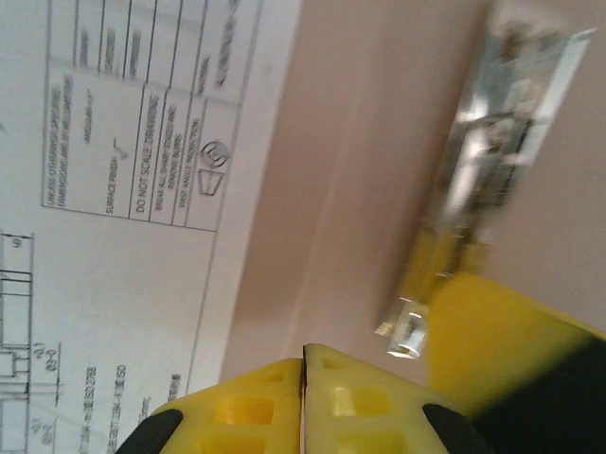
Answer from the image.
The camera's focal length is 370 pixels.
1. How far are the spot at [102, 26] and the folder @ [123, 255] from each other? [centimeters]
5.0 cm.
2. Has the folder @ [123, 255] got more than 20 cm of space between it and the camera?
No.
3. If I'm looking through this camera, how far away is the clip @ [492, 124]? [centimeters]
10.2 cm.
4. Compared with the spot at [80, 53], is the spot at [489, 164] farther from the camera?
Yes.
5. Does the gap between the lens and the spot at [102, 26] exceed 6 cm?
Yes.
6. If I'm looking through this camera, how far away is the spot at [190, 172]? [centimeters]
8.8 cm.
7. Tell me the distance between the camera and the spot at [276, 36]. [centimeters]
8.2 cm.
